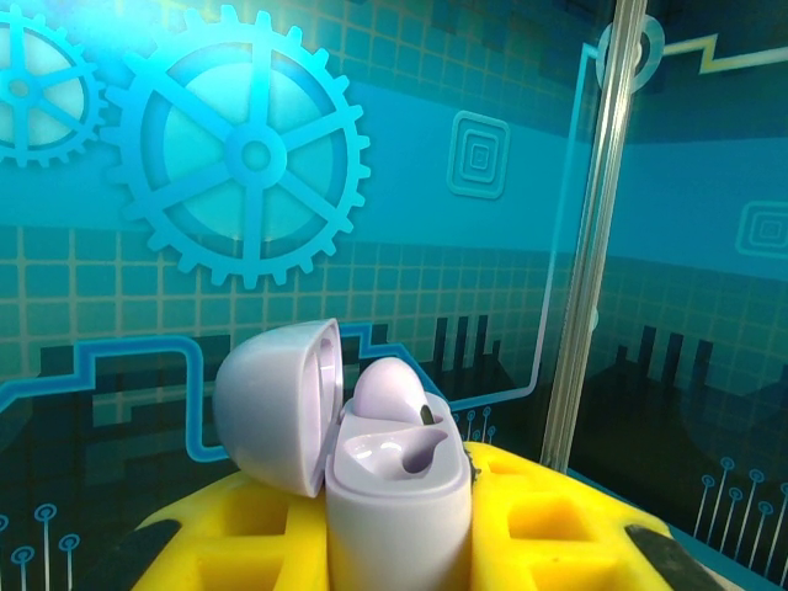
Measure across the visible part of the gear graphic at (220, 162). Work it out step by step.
Real size: about 25.8 cm
Edge pixels: (145, 218), (333, 78)
Apparent size = sqrt((333 - 145)^2 + (218 - 78)^2) = 234 px
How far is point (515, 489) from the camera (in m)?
0.068
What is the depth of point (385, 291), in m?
0.649
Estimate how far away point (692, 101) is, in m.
0.724
